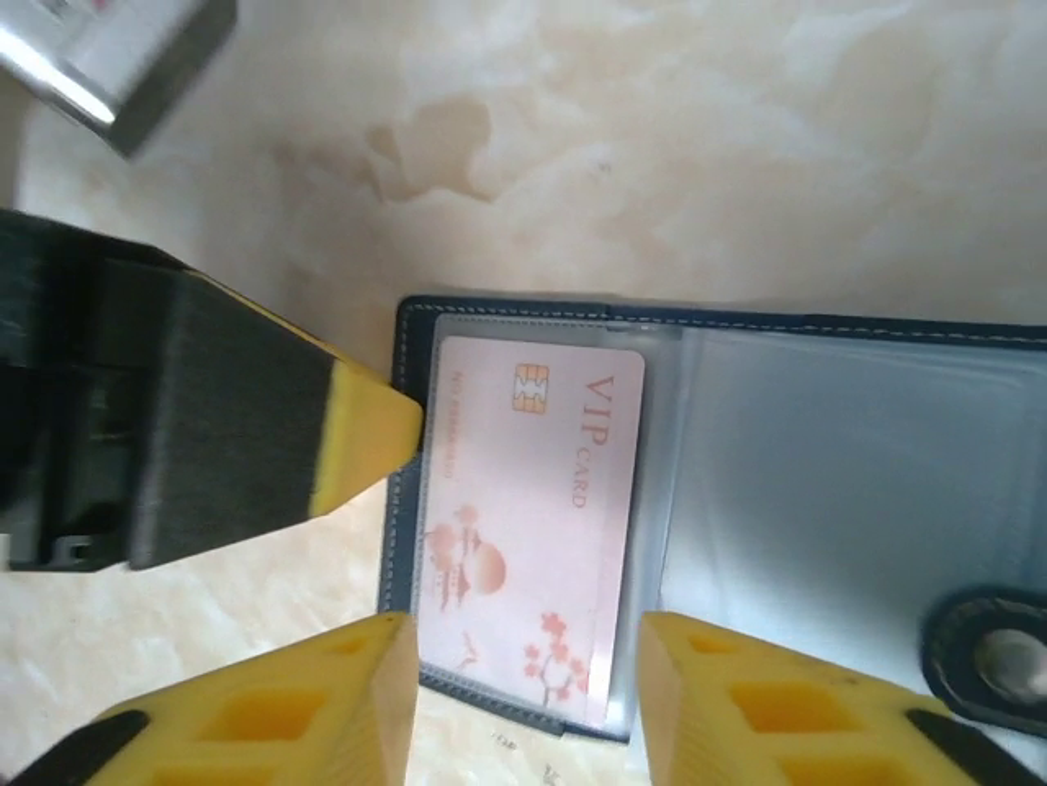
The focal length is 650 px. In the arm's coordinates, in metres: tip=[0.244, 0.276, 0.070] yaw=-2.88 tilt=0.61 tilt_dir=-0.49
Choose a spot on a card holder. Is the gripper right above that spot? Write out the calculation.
Card holder: at (838, 474)
Spot straight below the gripper: (652, 538)
Gap right in the picture ≈ 0.039 m
Gap up in the picture ≈ 0.019 m
Picture right, in the arm's axes = (cos(yaw), sin(yaw)) = (cos(-2.88), sin(-2.88)) = (-0.966, -0.259)
Picture up, in the arm's axes = (-sin(yaw), cos(yaw)) = (0.259, -0.966)
Move = gap right × picture right + gap up × picture up = 0.039 × (-0.966, -0.259) + 0.019 × (0.259, -0.966) = (-0.033, -0.028) m
Goal = tip + move = (0.244, 0.276) + (-0.033, -0.028) = (0.211, 0.248) m
Length of the move = √((-0.033)² + (-0.028)²) = 0.043 m
Lined up (within 0.02 m)? 0.043 ≥ 0.02, so no
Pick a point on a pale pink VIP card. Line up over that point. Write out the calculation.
Pale pink VIP card: at (535, 421)
Spot straight below the gripper: (652, 538)
Gap right in the picture ≈ -0.030 m
Gap up in the picture ≈ 0.028 m
Picture right, in the arm's axes = (cos(yaw), sin(yaw)) = (cos(-2.88), sin(-2.88)) = (-0.966, -0.259)
Picture up, in the arm's axes = (-sin(yaw), cos(yaw)) = (0.259, -0.966)
Move = gap right × picture right + gap up × picture up = -0.030 × (-0.966, -0.259) + 0.028 × (0.259, -0.966) = (0.036, -0.019) m
Goal = tip + move = (0.244, 0.276) + (0.036, -0.019) = (0.280, 0.257) m
Length of the move = √(0.036² + (-0.019)²) = 0.041 m
Lined up to begin with (within 0.02 m)? 0.041 ≥ 0.02, so no
